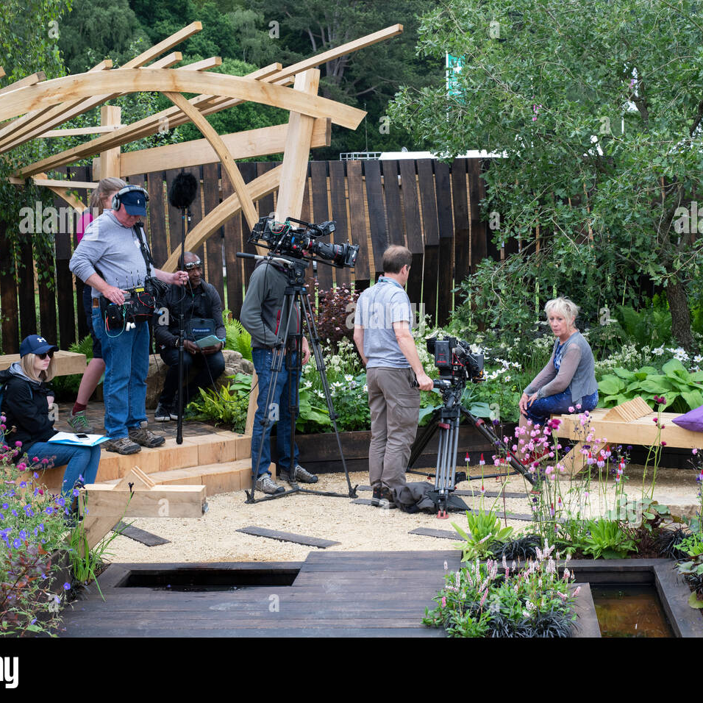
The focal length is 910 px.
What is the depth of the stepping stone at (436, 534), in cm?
542.2
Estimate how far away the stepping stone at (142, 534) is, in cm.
545.7
